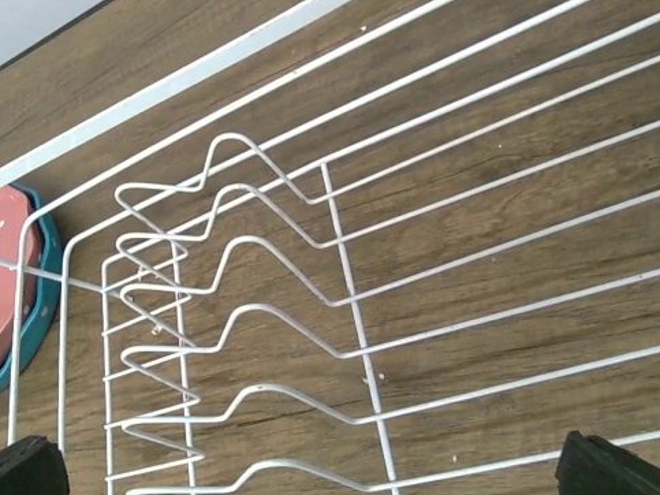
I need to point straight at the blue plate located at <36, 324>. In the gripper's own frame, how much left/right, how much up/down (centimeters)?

Left by 20cm, down by 12cm.

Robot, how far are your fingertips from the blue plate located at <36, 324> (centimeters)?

35cm.

